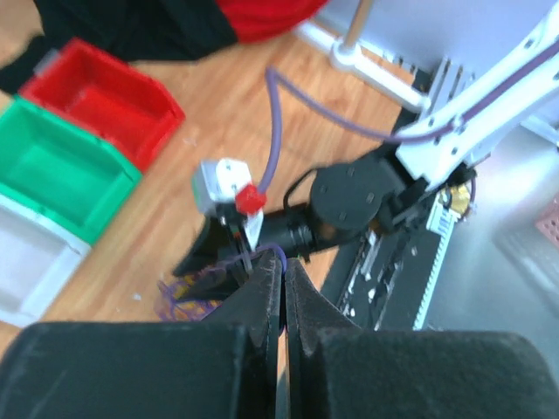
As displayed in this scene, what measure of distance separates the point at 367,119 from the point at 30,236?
0.575 m

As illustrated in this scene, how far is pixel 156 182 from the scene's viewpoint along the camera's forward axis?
0.579 meters

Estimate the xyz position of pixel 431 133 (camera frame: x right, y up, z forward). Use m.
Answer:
(0.138, 0.069, 0.340)

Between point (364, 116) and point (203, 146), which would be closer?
point (203, 146)

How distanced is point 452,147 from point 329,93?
0.407 meters

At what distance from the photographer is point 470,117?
0.323 metres

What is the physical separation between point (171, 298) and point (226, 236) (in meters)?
0.206

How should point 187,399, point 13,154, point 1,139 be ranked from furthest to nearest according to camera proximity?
point 13,154, point 1,139, point 187,399

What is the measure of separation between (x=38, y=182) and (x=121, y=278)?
185 mm

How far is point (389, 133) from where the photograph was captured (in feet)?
2.296

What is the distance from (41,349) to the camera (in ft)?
0.107

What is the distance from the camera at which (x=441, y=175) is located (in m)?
0.341

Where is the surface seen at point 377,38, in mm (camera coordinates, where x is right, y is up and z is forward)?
(216, 375, 824)

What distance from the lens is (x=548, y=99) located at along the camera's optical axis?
0.303 meters

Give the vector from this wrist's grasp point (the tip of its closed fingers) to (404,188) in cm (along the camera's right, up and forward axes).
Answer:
(11.8, 4.0, 20.8)

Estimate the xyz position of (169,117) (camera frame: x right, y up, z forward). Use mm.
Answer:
(-166, 139, 573)

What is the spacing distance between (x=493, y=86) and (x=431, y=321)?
391 mm

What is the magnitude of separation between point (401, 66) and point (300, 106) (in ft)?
0.900

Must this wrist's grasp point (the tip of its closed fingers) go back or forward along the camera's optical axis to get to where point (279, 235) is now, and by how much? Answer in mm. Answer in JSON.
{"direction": "forward", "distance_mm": 206}

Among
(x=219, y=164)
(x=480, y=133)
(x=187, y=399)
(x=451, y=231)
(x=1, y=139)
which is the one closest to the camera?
(x=187, y=399)

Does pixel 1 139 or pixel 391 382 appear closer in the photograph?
pixel 391 382

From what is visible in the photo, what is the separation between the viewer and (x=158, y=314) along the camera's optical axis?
0.513m

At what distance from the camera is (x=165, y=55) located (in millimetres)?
650

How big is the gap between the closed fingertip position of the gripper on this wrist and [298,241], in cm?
21.0

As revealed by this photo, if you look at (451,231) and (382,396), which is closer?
(382,396)

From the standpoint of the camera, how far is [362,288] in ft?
1.909

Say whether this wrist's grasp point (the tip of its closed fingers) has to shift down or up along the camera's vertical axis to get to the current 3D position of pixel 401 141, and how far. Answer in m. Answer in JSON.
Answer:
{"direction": "up", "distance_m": 0.084}
